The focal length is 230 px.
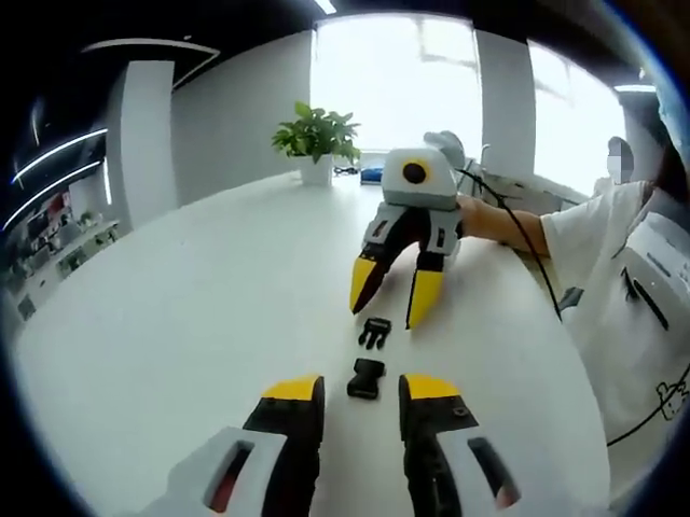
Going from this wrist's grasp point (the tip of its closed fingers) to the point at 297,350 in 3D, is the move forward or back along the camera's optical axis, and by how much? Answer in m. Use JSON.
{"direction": "forward", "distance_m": 0.042}

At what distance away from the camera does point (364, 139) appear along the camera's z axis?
7.009 ft

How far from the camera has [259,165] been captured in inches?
95.00

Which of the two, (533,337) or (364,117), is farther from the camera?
(364,117)

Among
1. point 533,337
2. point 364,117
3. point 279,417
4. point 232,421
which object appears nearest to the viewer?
point 279,417

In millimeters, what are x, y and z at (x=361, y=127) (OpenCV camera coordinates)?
(72, -1515, 2075)

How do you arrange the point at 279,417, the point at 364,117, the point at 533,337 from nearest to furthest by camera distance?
the point at 279,417
the point at 533,337
the point at 364,117

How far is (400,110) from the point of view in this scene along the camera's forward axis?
1.88 metres

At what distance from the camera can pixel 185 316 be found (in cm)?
19.1

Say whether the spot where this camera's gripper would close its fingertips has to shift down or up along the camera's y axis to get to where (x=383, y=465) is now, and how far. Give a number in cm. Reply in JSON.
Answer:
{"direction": "down", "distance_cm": 5.5}

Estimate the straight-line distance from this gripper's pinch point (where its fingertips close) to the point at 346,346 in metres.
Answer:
0.05

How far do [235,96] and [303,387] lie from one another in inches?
124.73

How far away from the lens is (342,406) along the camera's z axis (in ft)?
0.41

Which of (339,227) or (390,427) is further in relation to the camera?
(339,227)

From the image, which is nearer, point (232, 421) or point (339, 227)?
point (232, 421)

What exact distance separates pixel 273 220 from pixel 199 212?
1.249 ft

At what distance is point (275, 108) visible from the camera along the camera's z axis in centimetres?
206.6

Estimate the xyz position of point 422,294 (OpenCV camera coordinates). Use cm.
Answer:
(5.3, 1.9, 17.5)

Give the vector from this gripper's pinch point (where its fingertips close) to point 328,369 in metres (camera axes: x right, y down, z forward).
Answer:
(-0.016, 0.020, 0.027)

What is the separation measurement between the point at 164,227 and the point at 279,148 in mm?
588

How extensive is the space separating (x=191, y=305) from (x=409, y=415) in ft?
0.80

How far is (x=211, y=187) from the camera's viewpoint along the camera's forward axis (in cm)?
224.3

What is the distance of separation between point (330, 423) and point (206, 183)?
294.3cm

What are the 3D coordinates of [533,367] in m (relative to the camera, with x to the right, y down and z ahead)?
(0.147, 0.080, 0.133)

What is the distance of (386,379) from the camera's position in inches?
5.64

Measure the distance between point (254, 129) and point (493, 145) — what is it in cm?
271.1

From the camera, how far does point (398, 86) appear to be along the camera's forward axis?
1.74 metres
